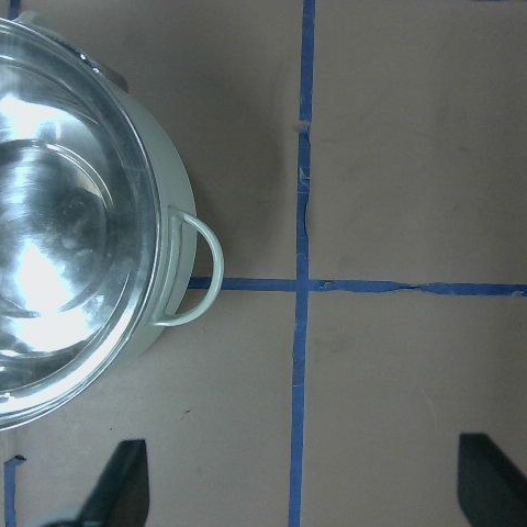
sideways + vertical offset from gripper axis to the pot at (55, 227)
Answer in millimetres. left: 161 millimetres and up: 65 millimetres
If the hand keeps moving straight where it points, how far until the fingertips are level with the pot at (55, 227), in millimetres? 213 millimetres
